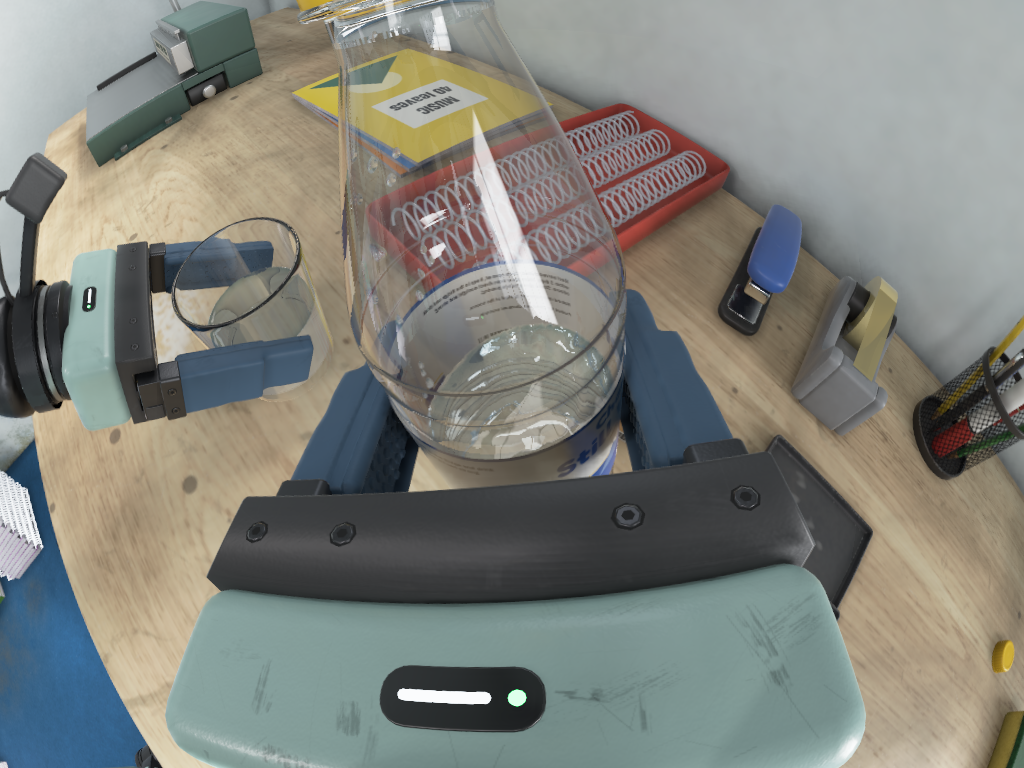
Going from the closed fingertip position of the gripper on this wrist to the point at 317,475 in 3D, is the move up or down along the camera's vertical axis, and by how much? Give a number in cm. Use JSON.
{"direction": "down", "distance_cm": 3.5}

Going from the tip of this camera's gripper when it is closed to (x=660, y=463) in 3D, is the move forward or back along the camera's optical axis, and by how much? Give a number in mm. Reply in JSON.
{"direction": "back", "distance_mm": 70}

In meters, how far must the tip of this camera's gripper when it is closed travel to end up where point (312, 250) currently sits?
0.260

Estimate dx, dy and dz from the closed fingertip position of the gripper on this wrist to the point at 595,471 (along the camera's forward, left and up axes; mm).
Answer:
(-29, -23, -39)

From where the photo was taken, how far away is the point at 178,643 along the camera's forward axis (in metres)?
0.187

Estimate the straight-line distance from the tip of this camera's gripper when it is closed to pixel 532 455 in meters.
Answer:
0.064

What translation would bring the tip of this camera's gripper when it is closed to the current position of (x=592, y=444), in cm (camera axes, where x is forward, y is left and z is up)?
(-4.5, -1.9, -3.0)

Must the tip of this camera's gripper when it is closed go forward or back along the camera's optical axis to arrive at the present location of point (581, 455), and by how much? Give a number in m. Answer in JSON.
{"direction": "back", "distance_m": 0.045}

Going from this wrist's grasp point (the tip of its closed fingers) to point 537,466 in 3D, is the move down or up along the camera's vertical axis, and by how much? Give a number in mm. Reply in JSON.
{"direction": "down", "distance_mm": 34}

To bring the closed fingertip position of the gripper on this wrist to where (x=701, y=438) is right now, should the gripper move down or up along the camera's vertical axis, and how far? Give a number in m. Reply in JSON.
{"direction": "down", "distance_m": 0.026}

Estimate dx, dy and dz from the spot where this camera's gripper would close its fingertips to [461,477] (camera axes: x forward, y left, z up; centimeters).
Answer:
(-4.2, 1.3, -3.8)

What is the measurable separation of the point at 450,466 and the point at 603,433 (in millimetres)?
38

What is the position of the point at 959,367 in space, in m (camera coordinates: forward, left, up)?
(0.295, -0.449, 0.017)

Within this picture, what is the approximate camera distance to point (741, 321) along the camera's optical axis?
31.5 cm

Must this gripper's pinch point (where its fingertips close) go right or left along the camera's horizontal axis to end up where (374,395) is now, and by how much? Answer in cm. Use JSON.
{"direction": "left", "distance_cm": 3.6}

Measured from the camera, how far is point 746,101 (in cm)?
33.2

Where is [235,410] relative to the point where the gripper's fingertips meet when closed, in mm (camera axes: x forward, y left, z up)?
(110, 185, -33)

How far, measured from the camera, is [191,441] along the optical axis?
0.249 meters
